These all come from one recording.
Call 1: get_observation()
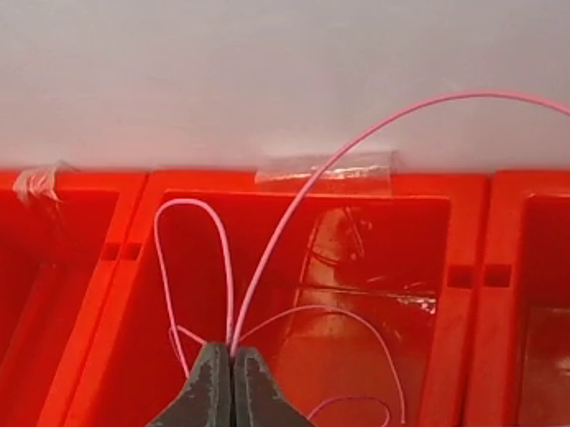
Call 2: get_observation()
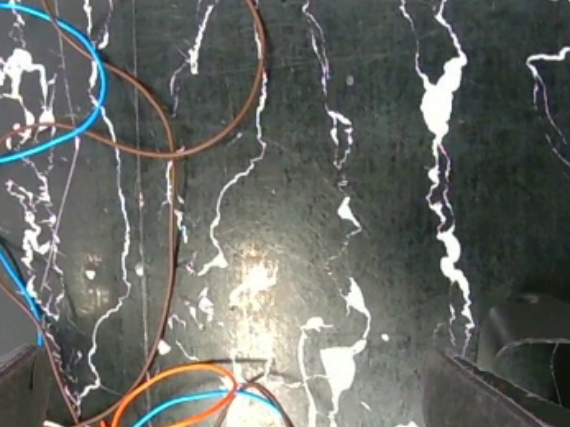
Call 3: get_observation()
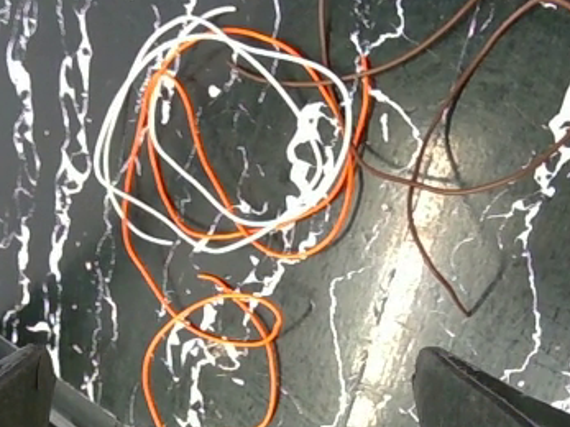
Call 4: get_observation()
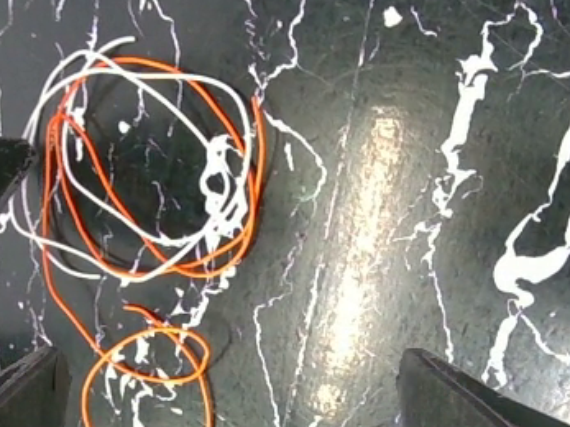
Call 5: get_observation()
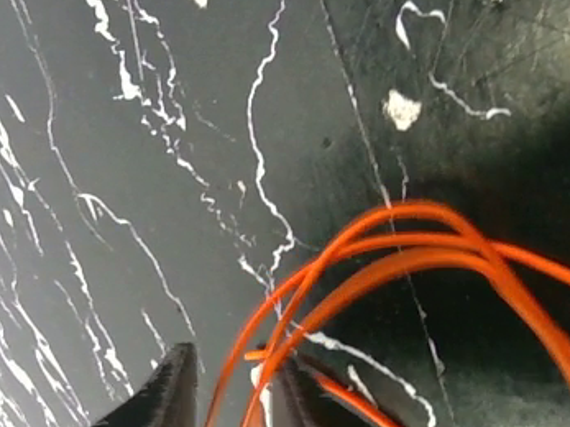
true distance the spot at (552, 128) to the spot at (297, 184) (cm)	5
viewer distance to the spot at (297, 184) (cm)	13
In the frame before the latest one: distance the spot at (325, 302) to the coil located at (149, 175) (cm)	10
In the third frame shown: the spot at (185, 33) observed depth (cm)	32
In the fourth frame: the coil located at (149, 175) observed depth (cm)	30
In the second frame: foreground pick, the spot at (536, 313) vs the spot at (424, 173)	spot at (536, 313)
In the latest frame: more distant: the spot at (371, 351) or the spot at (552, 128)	spot at (371, 351)
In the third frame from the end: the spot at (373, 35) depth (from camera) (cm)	27
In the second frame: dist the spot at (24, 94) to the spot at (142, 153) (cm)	7
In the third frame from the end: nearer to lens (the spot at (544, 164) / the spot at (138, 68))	spot at (544, 164)
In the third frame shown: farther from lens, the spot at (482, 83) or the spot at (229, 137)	spot at (229, 137)
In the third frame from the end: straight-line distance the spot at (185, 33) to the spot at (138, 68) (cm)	4
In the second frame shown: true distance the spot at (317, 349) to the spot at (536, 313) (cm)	9
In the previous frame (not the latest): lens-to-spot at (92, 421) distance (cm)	34
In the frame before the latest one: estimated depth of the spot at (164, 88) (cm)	29
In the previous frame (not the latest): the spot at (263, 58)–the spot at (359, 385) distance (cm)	14
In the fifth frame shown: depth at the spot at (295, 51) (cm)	12
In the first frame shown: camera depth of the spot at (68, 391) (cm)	20
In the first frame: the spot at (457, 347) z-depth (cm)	17
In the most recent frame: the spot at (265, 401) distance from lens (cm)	17
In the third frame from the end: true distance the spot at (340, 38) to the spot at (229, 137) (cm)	7
